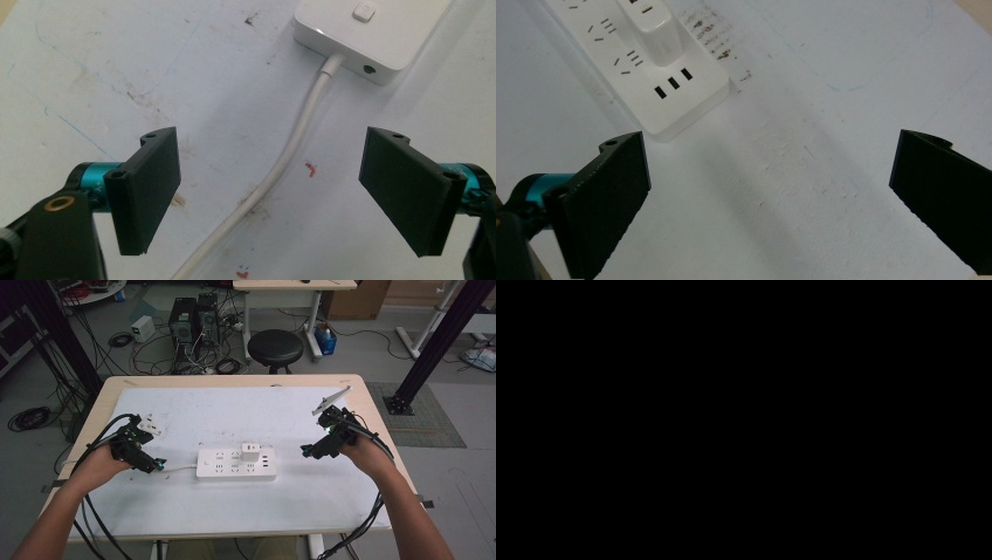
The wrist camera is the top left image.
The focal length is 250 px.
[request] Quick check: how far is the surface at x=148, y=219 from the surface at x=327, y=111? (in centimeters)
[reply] About 15.7 cm apart.
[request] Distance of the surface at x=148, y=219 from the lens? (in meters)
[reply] Somewhere near 0.080 m.
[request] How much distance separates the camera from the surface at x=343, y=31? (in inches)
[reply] Its depth is about 6.8 in.
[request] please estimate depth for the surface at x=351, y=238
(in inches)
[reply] I'd estimate 7.2 in.
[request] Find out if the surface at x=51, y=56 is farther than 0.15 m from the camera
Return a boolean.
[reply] True
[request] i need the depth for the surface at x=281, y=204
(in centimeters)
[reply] That's 19.5 cm.
